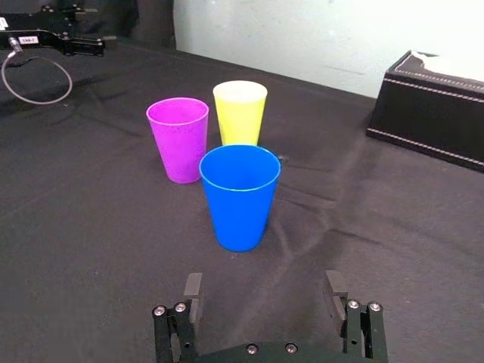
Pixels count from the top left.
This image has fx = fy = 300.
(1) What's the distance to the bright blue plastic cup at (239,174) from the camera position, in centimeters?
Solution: 27.7 centimeters.
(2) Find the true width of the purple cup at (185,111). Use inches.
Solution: 2.0 inches.
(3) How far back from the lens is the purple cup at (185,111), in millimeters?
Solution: 340 millimeters.
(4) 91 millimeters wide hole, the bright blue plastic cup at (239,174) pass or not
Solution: Yes.
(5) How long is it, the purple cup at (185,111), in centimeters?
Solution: 9.5 centimeters.
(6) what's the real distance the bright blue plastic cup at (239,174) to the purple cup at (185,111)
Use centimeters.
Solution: 11.5 centimeters.
